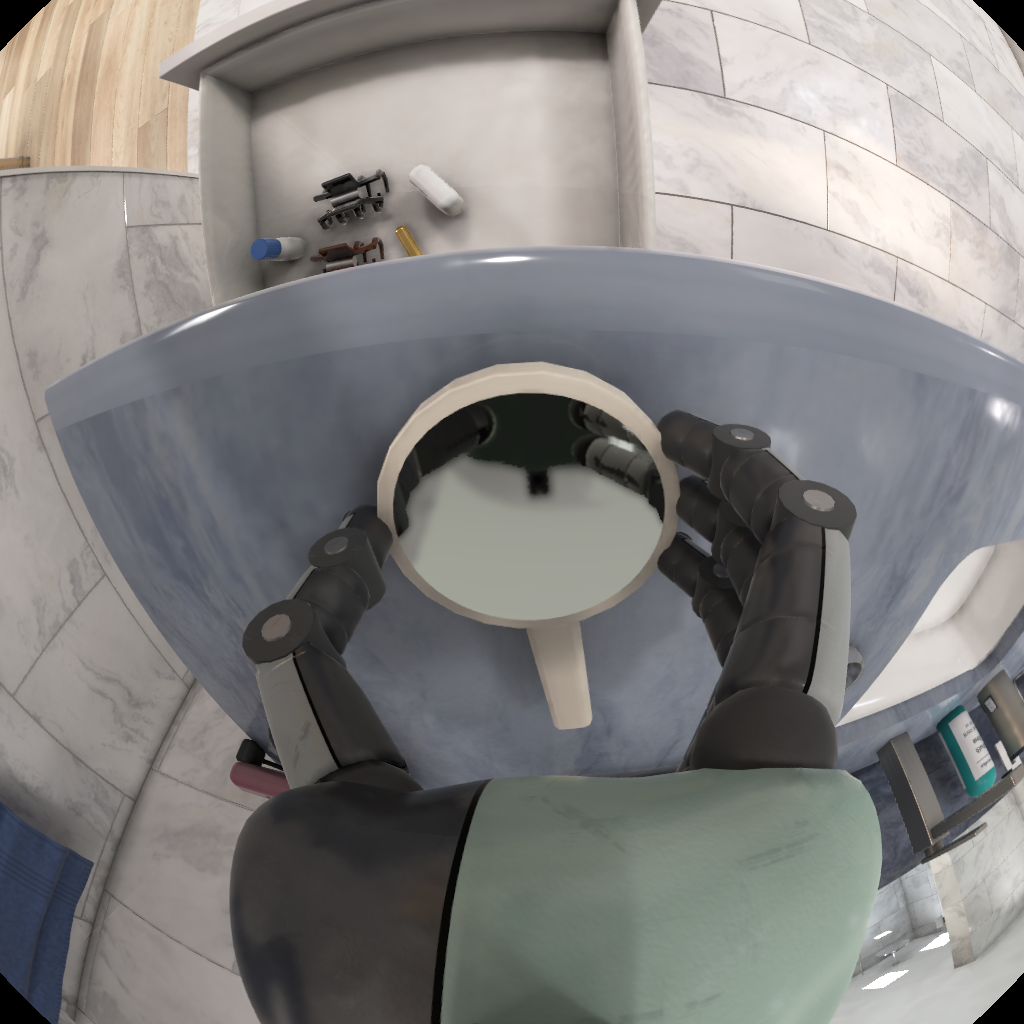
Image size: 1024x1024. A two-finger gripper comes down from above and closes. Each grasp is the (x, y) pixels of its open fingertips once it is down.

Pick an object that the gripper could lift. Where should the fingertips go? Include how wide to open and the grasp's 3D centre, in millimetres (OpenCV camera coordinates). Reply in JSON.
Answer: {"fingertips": [[421, 210], [459, 176]], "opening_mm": 40, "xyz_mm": [-55, -245, 250]}

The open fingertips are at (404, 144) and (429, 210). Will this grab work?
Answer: No

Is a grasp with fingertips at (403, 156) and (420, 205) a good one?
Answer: No

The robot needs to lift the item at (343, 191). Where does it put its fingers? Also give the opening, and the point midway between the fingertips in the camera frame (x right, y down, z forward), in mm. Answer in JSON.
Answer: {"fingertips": [[316, 180], [388, 228]], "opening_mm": 86, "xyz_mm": [-132, -254, 258]}

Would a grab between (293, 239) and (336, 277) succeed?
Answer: No

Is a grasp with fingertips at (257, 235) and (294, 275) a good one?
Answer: Yes

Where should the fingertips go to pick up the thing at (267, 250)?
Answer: [[276, 267], [285, 229]]

